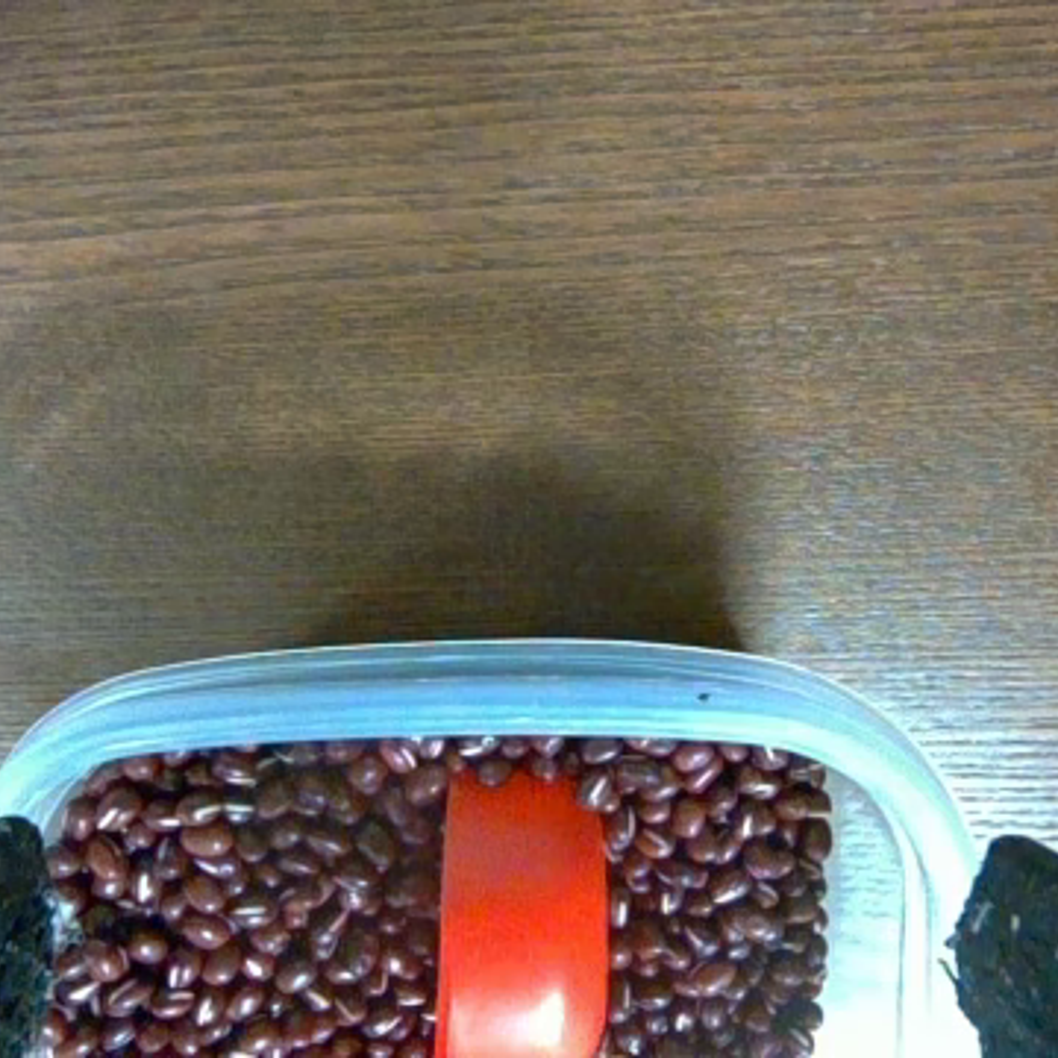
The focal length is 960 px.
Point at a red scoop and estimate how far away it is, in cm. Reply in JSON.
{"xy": [524, 853], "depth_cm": 16.2}
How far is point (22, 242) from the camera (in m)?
0.203
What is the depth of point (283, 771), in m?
0.162
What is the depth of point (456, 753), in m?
0.166
